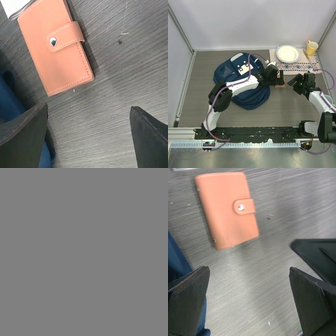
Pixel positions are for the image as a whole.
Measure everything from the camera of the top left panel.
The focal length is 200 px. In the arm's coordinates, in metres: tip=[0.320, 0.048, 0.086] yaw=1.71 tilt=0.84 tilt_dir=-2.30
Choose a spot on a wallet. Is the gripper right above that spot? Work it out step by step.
Wallet: at (55, 43)
Going straight down, the gripper lands at: (129, 86)
Gap right in the picture ≈ -0.075 m
Gap up in the picture ≈ 0.042 m
Picture right, in the arm's axes = (cos(yaw), sin(yaw)) = (cos(1.71), sin(1.71)) = (-0.139, 0.990)
Picture up, in the arm's axes = (-sin(yaw), cos(yaw)) = (-0.990, -0.139)
Move = gap right · picture right + gap up · picture up = -0.075 · (-0.139, 0.990) + 0.042 · (-0.990, -0.139) = (-0.031, -0.080) m
Goal = tip + move = (0.320, 0.048) + (-0.031, -0.080) = (0.289, -0.032) m
Distance to move = √((-0.031)² + (-0.080)²) = 0.086 m
Lined up (within 0.02 m)? 0.086 ≥ 0.02, so no
